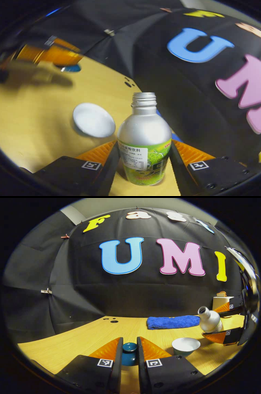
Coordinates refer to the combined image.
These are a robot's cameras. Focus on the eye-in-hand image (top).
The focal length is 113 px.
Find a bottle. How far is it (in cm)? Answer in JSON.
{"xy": [144, 130], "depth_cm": 11.1}
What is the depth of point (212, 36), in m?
0.451
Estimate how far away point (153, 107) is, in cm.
12.4
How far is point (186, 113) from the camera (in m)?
0.551
